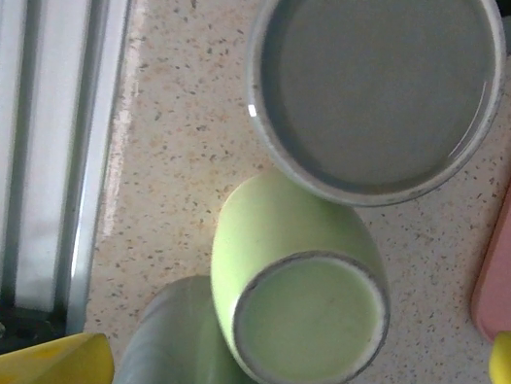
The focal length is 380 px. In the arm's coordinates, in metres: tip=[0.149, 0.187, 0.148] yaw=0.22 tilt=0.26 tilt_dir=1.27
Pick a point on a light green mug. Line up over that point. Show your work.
Light green mug: at (297, 295)
Where the gripper would land: (284, 286)
Error right in the picture ≈ 0.005 m
Error up in the picture ≈ -0.004 m
Picture right, in the arm's axes = (cos(yaw), sin(yaw)) = (cos(0.22), sin(0.22)) = (0.976, 0.218)
Picture up, in the arm's axes = (-sin(yaw), cos(yaw)) = (-0.218, 0.976)
Move = error right × picture right + error up × picture up = 0.005 × (0.976, 0.218) + (-0.004) × (-0.218, 0.976) = (0.006, -0.003) m
Goal = tip + move = (0.149, 0.187) + (0.006, -0.003) = (0.155, 0.184) m
Distance to move = √(0.006² + (-0.003)²) = 0.007 m
Lined up to begin with (within 0.02 m)? 0.007 < 0.02, so yes
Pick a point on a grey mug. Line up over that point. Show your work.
Grey mug: at (375, 84)
Where the gripper would land: (284, 286)
Error right in the picture ≈ 0.027 m
Error up in the picture ≈ 0.065 m
Picture right, in the arm's axes = (cos(yaw), sin(yaw)) = (cos(0.22), sin(0.22)) = (0.976, 0.218)
Picture up, in the arm's axes = (-sin(yaw), cos(yaw)) = (-0.218, 0.976)
Move = error right × picture right + error up × picture up = 0.027 × (0.976, 0.218) + 0.065 × (-0.218, 0.976) = (0.012, 0.069) m
Goal = tip + move = (0.149, 0.187) + (0.012, 0.069) = (0.161, 0.256) m
Distance to move = √(0.012² + 0.069²) = 0.070 m
Lined up to begin with (within 0.02 m)? 0.070 ≥ 0.02, so no
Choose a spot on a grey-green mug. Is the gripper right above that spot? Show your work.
Grey-green mug: at (181, 375)
Where the gripper would land: (284, 286)
Error right in the picture ≈ -0.041 m
Error up in the picture ≈ -0.047 m
Picture right, in the arm's axes = (cos(yaw), sin(yaw)) = (cos(0.22), sin(0.22)) = (0.976, 0.218)
Picture up, in the arm's axes = (-sin(yaw), cos(yaw)) = (-0.218, 0.976)
Move = error right × picture right + error up × picture up = -0.041 × (0.976, 0.218) + (-0.047) × (-0.218, 0.976) = (-0.030, -0.055) m
Goal = tip + move = (0.149, 0.187) + (-0.030, -0.055) = (0.119, 0.132) m
Distance to move = √((-0.030)² + (-0.055)²) = 0.063 m
Lined up (within 0.02 m)? 0.063 ≥ 0.02, so no
